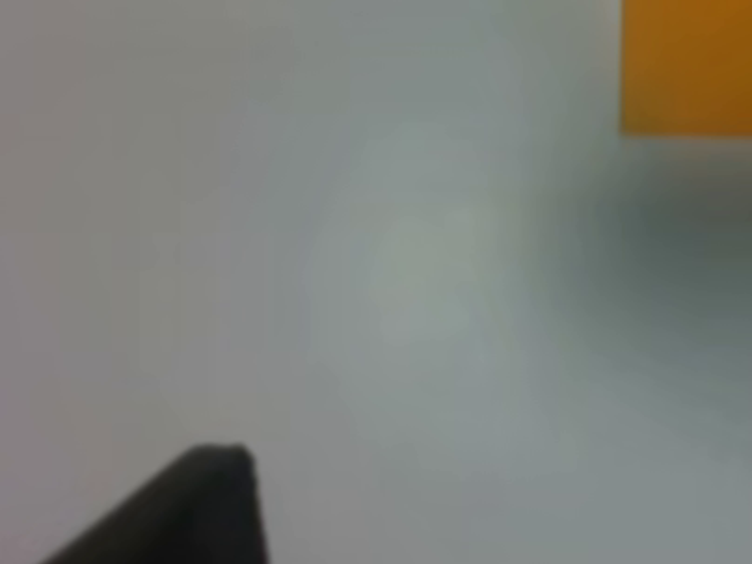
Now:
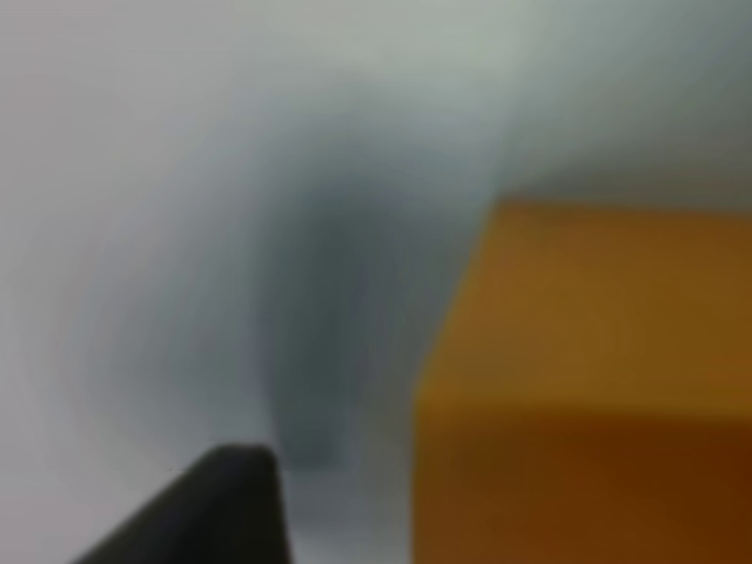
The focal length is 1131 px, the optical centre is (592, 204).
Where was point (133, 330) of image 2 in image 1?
[448, 9]
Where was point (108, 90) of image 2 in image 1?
out of view
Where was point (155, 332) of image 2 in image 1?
[459, 9]
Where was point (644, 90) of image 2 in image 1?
out of view
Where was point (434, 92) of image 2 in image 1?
out of view
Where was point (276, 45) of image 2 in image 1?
out of view
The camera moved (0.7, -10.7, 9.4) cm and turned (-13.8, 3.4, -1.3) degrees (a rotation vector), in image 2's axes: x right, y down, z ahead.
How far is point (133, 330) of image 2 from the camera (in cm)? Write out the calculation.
In image 1: (448, 9)
Lens distortion: small
With the camera's turn undone = (448, 9) rotated by (13.8, -3.4, 1.3) degrees = (373, -298)
Disparity in y = -298 - 330 = -628 px
Pixels from centre = -298 - 204 = -502 px
Depth = (focal length · move down - pixels from centre · move ahead) / disparity = (1131 · (-10.7) - (-502) · 9.4) / (-628) = (-12101.7 - (-4718.8)) / (-628) = -7382.9 / (-628) = 11.8 cm
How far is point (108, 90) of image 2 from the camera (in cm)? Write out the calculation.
In image 1: out of view, so can't triangulate
Depth ≈ 11.0 cm
